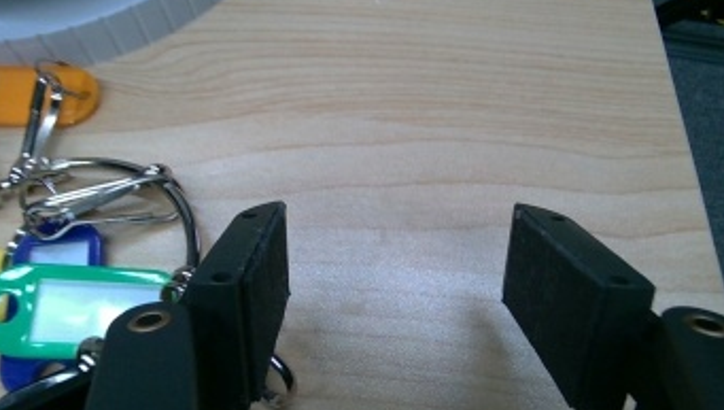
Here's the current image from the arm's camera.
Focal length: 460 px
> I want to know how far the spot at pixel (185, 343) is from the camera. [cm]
Close to 5.9 cm.
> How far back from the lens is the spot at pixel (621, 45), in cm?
The camera is 16.6 cm from the spot at pixel (621, 45).
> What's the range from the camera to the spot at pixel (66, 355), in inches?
4.1 in from the camera.
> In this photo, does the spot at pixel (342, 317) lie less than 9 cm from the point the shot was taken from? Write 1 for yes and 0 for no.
0
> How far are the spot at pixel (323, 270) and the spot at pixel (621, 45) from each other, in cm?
My estimate is 13.4 cm.
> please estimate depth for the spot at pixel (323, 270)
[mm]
Its depth is about 122 mm.
